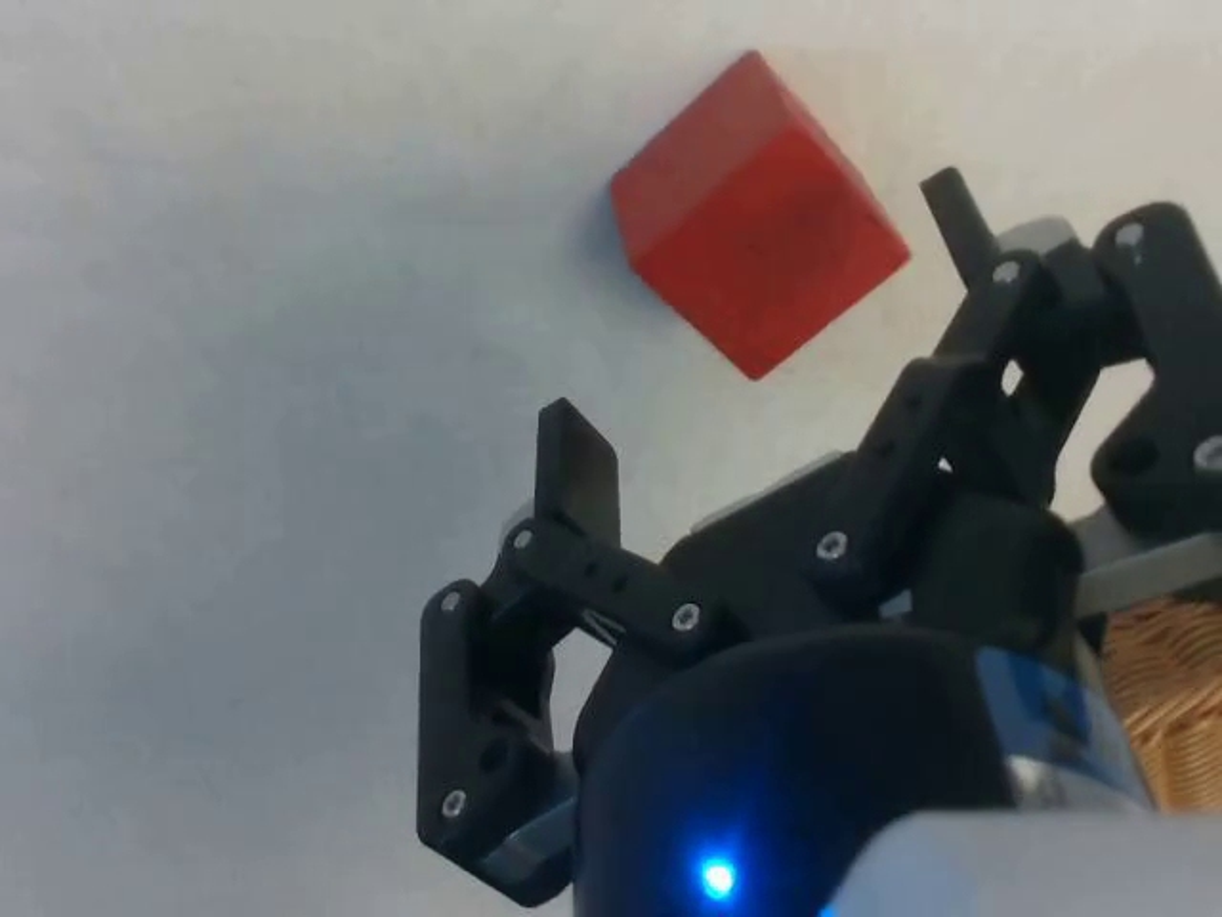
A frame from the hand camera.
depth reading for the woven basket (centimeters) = 40.0
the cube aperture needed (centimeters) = 5.2
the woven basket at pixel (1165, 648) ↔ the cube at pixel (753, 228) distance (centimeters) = 23.3
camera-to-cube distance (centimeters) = 27.2
